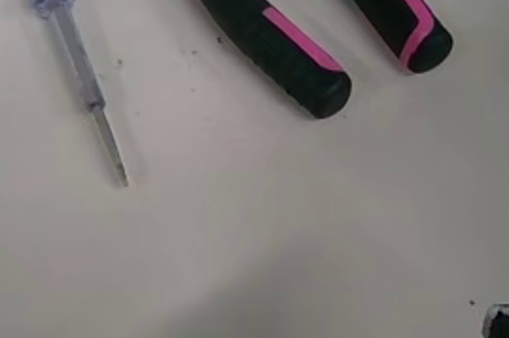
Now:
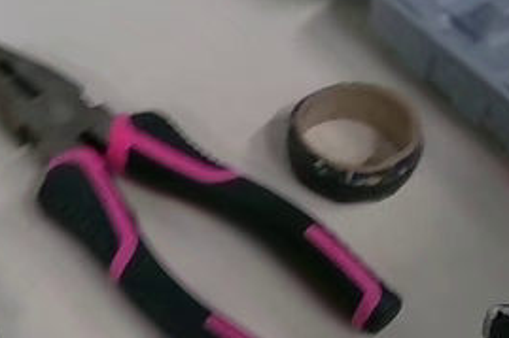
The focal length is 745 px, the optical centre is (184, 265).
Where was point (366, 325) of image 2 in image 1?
[413, 59]
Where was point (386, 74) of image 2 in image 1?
out of view
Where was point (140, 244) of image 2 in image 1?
out of view
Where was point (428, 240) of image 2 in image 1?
[497, 17]
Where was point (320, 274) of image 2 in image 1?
[382, 7]
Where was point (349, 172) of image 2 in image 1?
out of view
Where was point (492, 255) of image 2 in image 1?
out of view
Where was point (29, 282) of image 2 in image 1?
out of view
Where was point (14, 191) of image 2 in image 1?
out of view
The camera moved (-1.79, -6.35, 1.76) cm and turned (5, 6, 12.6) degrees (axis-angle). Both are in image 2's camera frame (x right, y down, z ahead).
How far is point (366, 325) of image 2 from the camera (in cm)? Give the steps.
Same point in image 1: (413, 59)
Lens distortion: small
Corrected for the turn = (413, 59) rotated by (-5, -6, -12.6) degrees = (286, 97)
Shift in y = 97 − 325 = -228 px
Pixels from centre = 97 − 265 = -168 px
Depth = (focal length × move down − pixels from centre × move ahead) ÷ shift = (745 × (-6.35) − (-168) × 1.76) ÷ (-228) = (-4730.75 − (-295.68)) ÷ (-228) = -4435.07 ÷ (-228) = 19.5 cm
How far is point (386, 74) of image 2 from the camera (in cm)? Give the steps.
Same point in image 1: out of view, so can't triangulate
Depth by eye ≈ 25.5 cm
